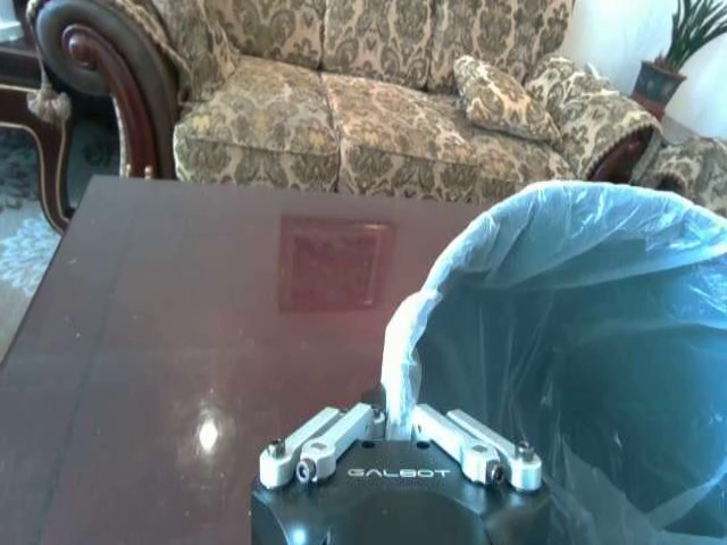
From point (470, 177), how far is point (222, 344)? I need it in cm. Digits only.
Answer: 111.6
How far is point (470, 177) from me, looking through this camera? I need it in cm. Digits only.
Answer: 142.0
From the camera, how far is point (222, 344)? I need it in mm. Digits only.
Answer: 566
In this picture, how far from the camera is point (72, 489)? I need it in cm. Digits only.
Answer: 39.6
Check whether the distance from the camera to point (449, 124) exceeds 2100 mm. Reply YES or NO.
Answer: NO
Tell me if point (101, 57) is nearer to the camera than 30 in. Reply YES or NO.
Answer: NO
